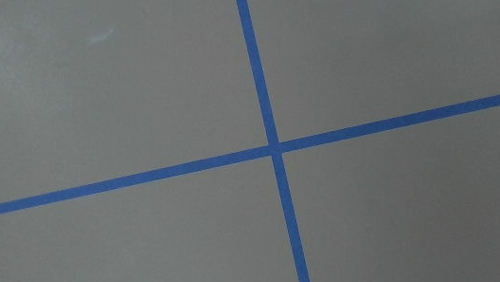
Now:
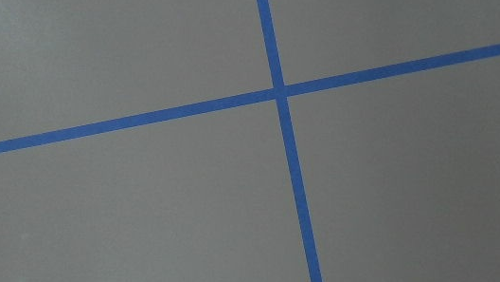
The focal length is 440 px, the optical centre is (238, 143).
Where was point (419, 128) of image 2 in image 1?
[408, 180]
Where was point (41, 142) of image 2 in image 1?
[50, 201]
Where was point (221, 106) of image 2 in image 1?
[219, 164]
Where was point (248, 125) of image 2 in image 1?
[245, 181]
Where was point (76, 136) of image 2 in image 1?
[82, 194]
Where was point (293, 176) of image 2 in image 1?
[289, 228]
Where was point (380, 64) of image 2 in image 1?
[369, 120]
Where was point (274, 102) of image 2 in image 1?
[269, 158]
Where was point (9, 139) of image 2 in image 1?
[20, 198]
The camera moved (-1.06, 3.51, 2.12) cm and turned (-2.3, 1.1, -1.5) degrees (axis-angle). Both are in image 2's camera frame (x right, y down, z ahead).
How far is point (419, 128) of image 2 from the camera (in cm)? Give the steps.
In image 1: (408, 180)
Lens distortion: small
With the camera's turn undone = (408, 180) rotated by (2.3, -1.1, 1.5) degrees = (397, 166)
Disparity in y = 166 - 128 = 38 px
Pixels from centre = 166 - 143 = 23 px
Depth = (focal length × move down - pixels from centre × move ahead) / disparity = (440 × 3.51 - 23 × 2.12) / 38 = (1544.4 - 48.76) / 38 = 1495.64 / 38 = 39.4 cm
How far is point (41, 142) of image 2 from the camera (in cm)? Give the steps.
In image 1: (50, 201)
Lens distortion: small
With the camera's turn undone = (50, 201) rotated by (2.3, -1.1, 1.5) degrees = (40, 178)
Disparity in y = 178 - 142 = 36 px
Pixels from centre = 178 - 143 = 35 px
Depth = (focal length × move down - pixels from centre × move ahead) / disparity = (440 × 3.51 - 35 × 2.12) / 36 = (1544.4 - 74.2) / 36 = 1470.2 / 36 = 40.8 cm
